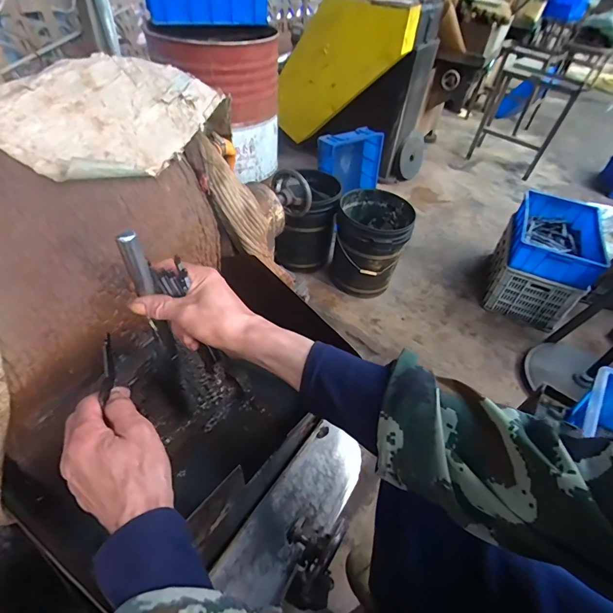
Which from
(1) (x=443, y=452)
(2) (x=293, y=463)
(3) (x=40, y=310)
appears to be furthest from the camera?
(2) (x=293, y=463)

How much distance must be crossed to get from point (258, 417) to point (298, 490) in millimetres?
133

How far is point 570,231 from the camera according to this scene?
6.246ft

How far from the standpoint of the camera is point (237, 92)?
164.7cm

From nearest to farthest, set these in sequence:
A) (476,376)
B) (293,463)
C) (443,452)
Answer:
1. (443,452)
2. (293,463)
3. (476,376)

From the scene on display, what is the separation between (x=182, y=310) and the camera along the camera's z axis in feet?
1.221

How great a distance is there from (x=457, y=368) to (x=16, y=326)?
65.03 inches

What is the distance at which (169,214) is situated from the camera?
0.540 meters

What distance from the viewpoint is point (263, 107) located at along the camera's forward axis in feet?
5.936

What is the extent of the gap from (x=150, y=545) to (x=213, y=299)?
20.8cm

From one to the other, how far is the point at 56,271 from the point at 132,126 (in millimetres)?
236

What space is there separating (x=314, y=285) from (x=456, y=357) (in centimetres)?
81.3

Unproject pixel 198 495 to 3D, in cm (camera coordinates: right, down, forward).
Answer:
(-15.8, 27.6, 54.7)

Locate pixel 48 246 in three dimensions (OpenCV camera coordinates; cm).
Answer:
(-28.2, -6.5, 40.8)

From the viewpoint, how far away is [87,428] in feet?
0.991

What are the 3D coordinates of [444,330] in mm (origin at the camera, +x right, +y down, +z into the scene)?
(684, 117, 1850)

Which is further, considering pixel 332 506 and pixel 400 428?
pixel 332 506

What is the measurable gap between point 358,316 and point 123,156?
1484 millimetres

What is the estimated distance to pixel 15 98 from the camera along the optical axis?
1.447 feet

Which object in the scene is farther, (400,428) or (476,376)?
(476,376)

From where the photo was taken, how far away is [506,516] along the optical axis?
27.9cm

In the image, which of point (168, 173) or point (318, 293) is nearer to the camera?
point (168, 173)

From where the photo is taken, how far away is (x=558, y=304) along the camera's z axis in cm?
176.2
